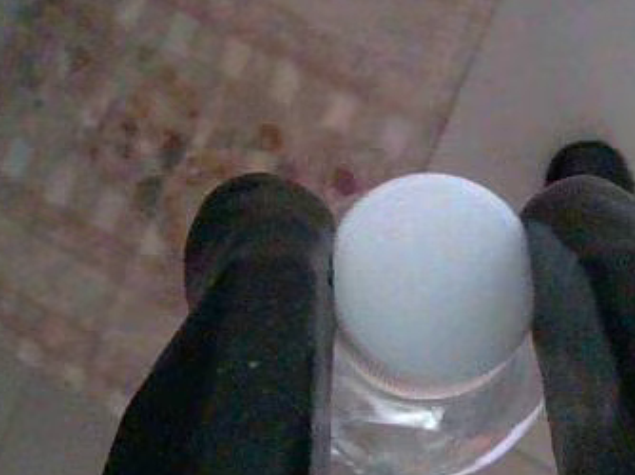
I want the one farther from the camera, the surface at (x=449, y=318) or the surface at (x=495, y=48).
the surface at (x=495, y=48)

The surface at (x=69, y=33) and the surface at (x=518, y=57): which one is nearer to the camera?
the surface at (x=518, y=57)

Is the surface at (x=71, y=202) out past 180 centimeters from the camera? True or false?
false

Along the viewing direction, how far away is the surface at (x=69, y=164)?
approximately 72.4 centimeters

